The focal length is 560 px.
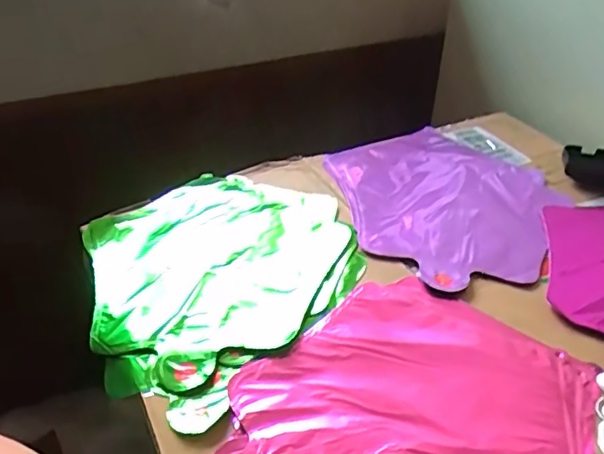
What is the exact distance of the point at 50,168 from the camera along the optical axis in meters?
1.085

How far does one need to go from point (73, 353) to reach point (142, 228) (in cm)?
50.8

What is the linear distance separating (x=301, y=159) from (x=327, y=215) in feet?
0.449

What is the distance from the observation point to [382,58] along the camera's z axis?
46.79 inches

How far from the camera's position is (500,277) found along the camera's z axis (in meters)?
0.507

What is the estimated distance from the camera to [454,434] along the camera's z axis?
37.1 centimetres

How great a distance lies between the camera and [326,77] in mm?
1161

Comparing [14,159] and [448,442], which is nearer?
[448,442]

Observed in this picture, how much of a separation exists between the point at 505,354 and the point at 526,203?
233mm

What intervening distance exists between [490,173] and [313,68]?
1.872ft

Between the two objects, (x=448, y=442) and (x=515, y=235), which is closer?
(x=448, y=442)

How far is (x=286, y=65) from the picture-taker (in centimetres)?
108.9

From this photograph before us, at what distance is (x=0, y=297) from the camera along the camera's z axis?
94.2 centimetres

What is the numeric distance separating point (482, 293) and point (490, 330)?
0.044 m

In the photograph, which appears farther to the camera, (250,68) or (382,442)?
(250,68)

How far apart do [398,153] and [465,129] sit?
14.1cm

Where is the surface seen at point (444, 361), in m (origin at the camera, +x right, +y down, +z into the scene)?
(0.108, 0.102, 0.422)

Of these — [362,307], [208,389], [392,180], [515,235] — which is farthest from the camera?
[392,180]

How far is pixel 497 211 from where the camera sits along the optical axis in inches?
23.44

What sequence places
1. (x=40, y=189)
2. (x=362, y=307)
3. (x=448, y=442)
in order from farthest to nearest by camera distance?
(x=40, y=189) → (x=362, y=307) → (x=448, y=442)

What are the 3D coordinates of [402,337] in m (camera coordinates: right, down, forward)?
(0.080, 0.088, 0.443)

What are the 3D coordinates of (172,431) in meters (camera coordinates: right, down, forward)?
(-0.089, 0.140, 0.381)

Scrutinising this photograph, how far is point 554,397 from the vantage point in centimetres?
40.1
